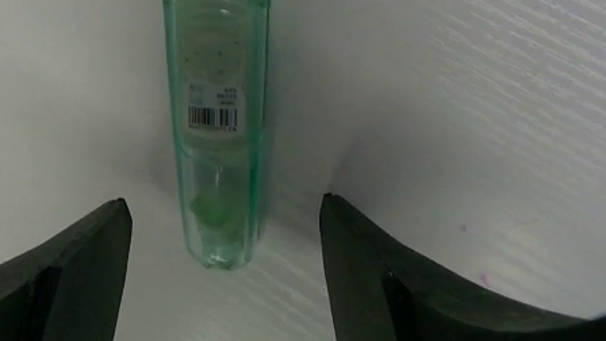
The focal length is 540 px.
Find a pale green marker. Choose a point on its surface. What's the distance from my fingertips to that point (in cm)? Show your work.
Where the fingertips would meet: at (224, 210), depth ≈ 14.9 cm
Pale green marker: at (215, 0), depth ≈ 12.5 cm
Ahead = object depth − fingertip depth = 12.5 − 14.9 = -2.4 cm
Right of the fingertips ≈ -0.1 cm
Down from the fingertips ≈ -5.2 cm
Distance = √(ahead² + right² + down²) = √((-2.4)² + (-0.1)² + (-5.2)²) = 5.7 cm
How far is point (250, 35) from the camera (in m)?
0.13
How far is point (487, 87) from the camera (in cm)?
12.5
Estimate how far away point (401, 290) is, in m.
0.08
